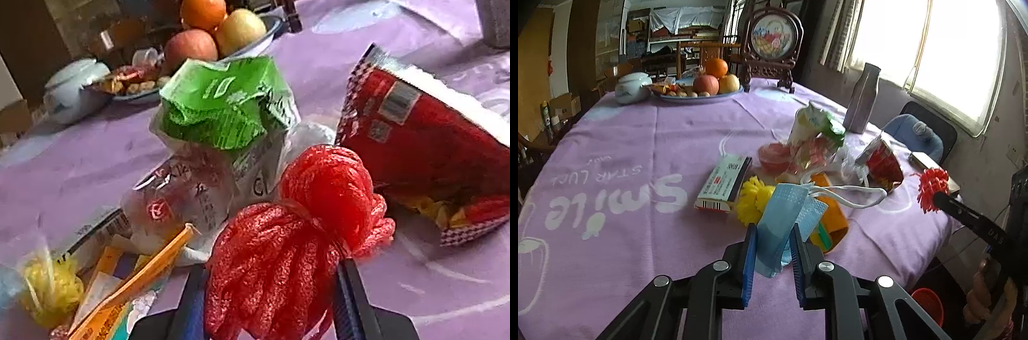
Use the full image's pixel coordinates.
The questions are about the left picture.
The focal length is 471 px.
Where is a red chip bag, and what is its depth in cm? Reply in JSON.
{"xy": [434, 143], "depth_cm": 22.6}
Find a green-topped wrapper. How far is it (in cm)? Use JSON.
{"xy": [228, 112], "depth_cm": 25.8}
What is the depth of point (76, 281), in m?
0.27
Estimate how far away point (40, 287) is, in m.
0.26
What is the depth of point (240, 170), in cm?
27.1
